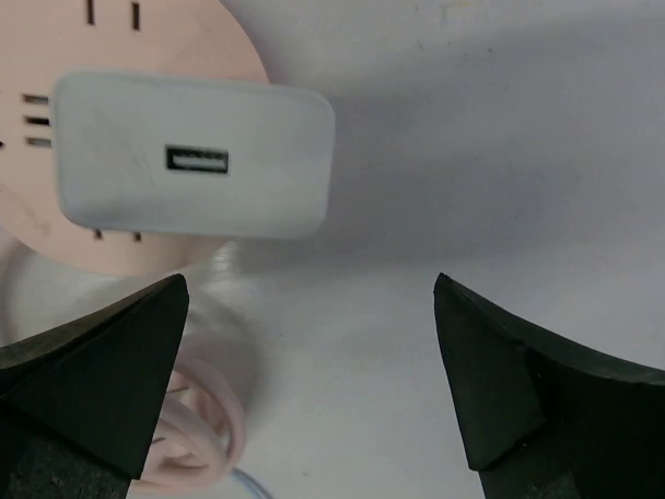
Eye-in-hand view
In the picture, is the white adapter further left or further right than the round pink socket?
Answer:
right
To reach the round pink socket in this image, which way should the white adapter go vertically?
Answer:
up
